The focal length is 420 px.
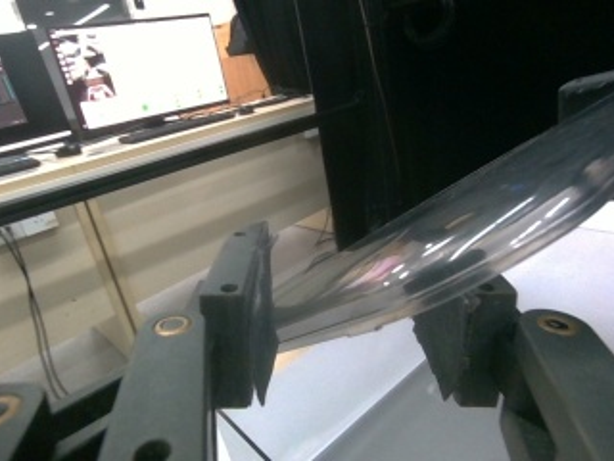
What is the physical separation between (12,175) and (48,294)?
0.356 m

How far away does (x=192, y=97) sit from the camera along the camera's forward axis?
5.469ft

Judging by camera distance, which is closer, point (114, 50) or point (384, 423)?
point (384, 423)

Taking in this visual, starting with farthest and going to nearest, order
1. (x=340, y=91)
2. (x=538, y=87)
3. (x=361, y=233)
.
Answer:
1. (x=361, y=233)
2. (x=340, y=91)
3. (x=538, y=87)

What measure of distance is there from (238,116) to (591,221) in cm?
138.5

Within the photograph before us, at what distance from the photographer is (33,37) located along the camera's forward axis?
4.296ft

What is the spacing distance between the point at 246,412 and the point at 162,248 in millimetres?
1216

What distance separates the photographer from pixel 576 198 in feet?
0.253

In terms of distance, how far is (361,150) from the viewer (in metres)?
1.438

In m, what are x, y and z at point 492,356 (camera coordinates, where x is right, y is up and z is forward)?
(0.036, -0.024, 0.081)

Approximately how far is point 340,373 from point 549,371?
9.93 inches

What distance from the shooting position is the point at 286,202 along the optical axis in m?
1.731

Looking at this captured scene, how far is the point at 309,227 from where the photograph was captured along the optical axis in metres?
2.254

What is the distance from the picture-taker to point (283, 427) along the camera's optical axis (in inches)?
10.50

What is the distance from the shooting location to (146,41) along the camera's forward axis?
151.0cm

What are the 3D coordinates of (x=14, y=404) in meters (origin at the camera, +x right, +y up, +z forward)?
(-0.040, -0.024, 0.055)

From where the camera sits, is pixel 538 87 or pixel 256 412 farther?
pixel 538 87

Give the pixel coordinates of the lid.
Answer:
[486,219]
